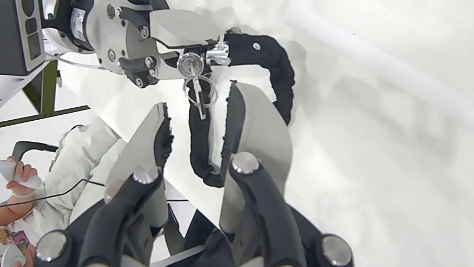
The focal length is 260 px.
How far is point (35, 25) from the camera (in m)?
0.179
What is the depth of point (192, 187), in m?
0.410
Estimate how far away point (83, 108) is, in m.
1.284
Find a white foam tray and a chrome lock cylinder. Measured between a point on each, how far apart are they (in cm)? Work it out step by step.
White foam tray: pixel (405, 46), depth ≈ 17.4 cm
Chrome lock cylinder: pixel (190, 64), depth ≈ 18.9 cm
Offset across the image ≈ 15.3 cm
Depth offset = 18.9 - 17.4 = 1.5 cm
Straight-line distance = √(offset across the image² + depth offset²) = √(15.3² + 1.5²) = 15.4 cm
